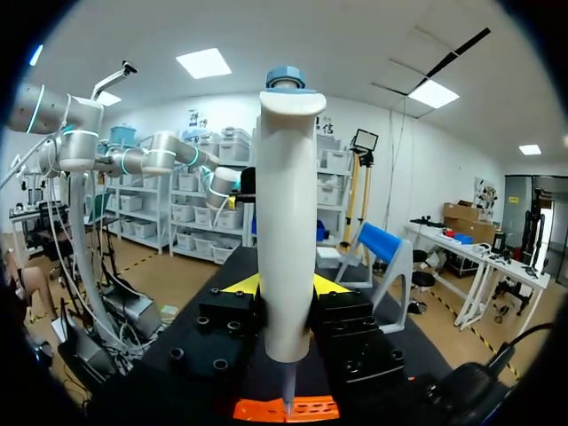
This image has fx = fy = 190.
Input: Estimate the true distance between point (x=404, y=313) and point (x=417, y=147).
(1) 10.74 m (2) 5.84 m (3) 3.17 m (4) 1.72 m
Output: (3)
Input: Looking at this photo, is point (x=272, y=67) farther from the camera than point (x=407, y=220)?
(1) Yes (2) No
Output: (2)
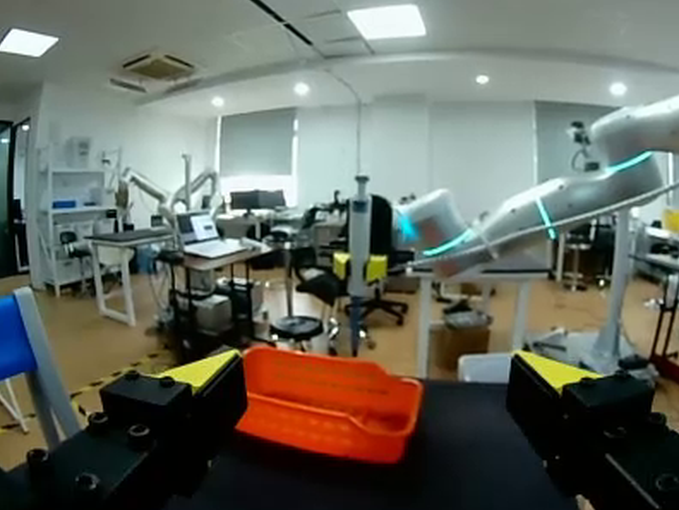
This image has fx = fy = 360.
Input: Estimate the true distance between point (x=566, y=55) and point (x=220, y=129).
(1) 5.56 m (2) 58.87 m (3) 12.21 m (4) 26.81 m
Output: (1)
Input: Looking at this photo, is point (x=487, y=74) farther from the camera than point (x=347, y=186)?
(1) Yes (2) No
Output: (2)
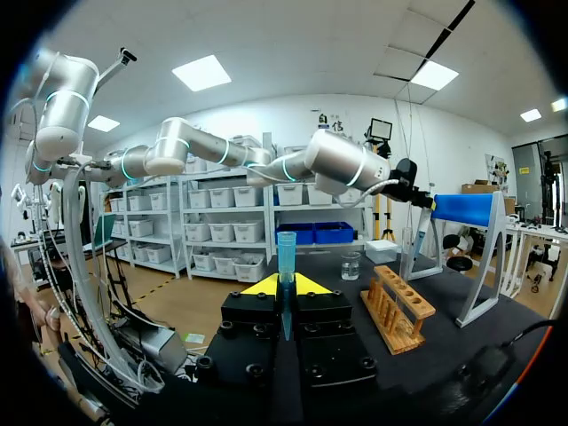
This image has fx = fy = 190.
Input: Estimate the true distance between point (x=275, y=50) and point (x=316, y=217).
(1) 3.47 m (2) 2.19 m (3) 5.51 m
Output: (2)
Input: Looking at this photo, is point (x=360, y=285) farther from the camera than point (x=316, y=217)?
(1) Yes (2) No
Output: (2)
